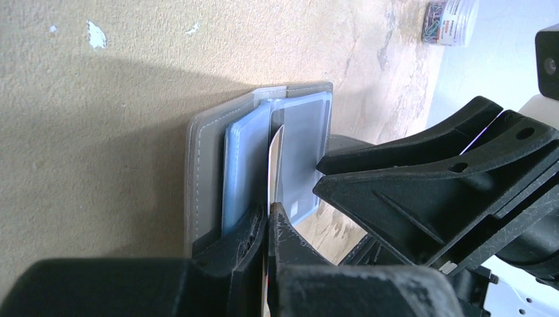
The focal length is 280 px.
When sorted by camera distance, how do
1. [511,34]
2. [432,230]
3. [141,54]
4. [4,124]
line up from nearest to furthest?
[4,124]
[141,54]
[432,230]
[511,34]

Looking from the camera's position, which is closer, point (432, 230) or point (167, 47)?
point (167, 47)

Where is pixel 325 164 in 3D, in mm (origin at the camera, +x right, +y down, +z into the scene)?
(30, 2, 208)

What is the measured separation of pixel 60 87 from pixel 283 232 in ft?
0.272

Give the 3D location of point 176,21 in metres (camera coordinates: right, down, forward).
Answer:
(-0.041, -0.053, 0.107)

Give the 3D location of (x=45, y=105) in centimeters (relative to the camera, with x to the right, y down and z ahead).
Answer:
(-7.0, -1.6, 8.2)

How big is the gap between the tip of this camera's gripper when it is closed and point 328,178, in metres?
0.047

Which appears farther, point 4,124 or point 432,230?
point 432,230

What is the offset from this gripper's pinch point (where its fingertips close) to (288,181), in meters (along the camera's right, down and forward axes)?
(0.011, -0.012, 0.039)

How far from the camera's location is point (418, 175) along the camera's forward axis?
15.6cm

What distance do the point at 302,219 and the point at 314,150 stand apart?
55 mm

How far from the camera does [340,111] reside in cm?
24.5

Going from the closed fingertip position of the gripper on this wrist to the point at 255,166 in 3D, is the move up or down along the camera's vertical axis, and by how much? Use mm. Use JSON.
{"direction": "up", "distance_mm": 23}

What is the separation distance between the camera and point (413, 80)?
0.420m

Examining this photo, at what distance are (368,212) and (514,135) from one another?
8.5cm

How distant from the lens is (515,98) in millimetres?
523

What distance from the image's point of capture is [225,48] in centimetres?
12.9

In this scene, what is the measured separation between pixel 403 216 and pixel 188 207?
12.4 centimetres

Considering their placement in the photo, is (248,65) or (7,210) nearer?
(7,210)

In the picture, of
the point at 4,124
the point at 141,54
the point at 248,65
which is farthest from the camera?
the point at 248,65

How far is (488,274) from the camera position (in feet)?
1.158

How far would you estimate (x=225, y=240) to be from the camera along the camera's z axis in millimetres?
91

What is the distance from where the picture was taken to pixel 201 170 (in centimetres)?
12.1

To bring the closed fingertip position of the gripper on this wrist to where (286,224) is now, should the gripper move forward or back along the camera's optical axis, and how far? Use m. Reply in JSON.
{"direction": "back", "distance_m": 0.040}

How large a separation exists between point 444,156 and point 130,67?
19.0 cm

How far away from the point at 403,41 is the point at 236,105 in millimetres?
286

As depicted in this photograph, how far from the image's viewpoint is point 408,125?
0.468 m
